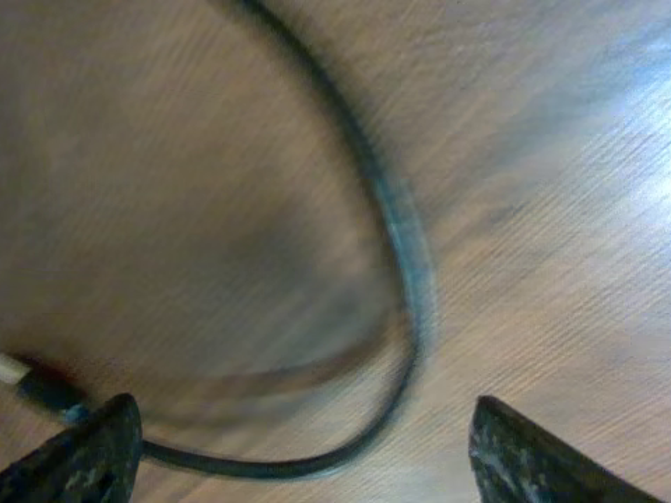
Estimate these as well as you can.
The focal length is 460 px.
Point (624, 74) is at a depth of ten centimetres.
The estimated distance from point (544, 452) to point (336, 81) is eight centimetres.
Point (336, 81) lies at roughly ten centimetres from the camera.
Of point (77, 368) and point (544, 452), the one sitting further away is point (77, 368).
